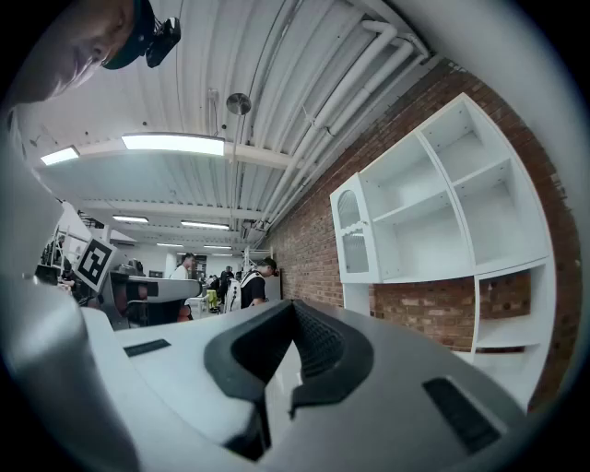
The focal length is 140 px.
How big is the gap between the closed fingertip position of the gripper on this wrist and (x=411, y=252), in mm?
852

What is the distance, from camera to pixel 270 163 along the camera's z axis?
1.628m

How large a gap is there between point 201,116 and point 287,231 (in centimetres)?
216.9

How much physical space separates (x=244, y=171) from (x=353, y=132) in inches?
64.41

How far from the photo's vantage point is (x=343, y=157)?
131.7 cm

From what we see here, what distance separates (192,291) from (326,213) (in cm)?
149.5

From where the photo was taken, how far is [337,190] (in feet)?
3.013

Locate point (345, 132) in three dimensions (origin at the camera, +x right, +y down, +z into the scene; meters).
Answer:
(0.456, -0.919, 1.075)

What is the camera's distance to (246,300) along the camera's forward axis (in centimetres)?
118.3

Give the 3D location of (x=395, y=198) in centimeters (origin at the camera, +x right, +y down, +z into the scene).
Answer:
(62.3, -21.2, 75.0)

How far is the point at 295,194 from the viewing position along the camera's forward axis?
6.624ft

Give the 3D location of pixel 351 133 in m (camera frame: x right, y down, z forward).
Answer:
(0.527, -0.931, 1.090)

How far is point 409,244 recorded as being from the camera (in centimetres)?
65.7

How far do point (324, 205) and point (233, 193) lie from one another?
71.65 inches

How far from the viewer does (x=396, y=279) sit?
53.9cm

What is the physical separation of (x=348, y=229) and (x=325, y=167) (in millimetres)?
1070

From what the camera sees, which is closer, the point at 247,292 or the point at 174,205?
the point at 247,292

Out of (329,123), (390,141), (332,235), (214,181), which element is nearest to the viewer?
(390,141)

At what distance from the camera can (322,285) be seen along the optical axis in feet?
4.955

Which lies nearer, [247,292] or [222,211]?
[247,292]

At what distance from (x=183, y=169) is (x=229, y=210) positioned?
144.0 centimetres

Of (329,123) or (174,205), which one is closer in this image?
(329,123)

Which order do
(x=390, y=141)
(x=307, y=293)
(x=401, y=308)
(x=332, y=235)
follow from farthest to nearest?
(x=307, y=293) > (x=332, y=235) > (x=390, y=141) > (x=401, y=308)

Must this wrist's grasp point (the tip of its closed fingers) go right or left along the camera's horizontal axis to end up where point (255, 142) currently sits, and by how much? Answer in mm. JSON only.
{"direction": "left", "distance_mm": 482}

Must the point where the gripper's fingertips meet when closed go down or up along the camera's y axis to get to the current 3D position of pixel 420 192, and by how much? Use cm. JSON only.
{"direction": "up", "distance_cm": 27.6}

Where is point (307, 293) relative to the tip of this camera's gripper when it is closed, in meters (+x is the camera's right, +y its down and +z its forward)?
(0.169, 0.773, 1.675)

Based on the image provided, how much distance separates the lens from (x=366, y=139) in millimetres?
1027
